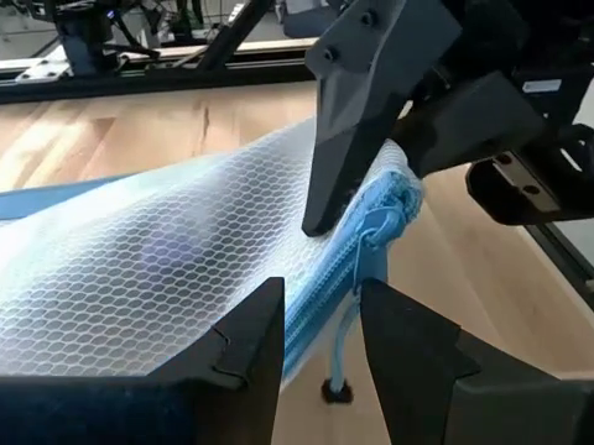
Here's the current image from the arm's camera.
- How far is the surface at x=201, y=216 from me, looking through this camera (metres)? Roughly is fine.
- Estimated at 0.16 m.
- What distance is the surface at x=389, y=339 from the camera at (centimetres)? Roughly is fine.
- It's 8 cm away.
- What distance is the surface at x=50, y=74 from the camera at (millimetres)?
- It's roughly 461 mm from the lens.
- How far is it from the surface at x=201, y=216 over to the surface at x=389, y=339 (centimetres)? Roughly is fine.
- I'd say 10 cm.
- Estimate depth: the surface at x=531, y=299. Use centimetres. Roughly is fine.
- About 22 cm from the camera.
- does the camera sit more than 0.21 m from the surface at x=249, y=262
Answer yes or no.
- No
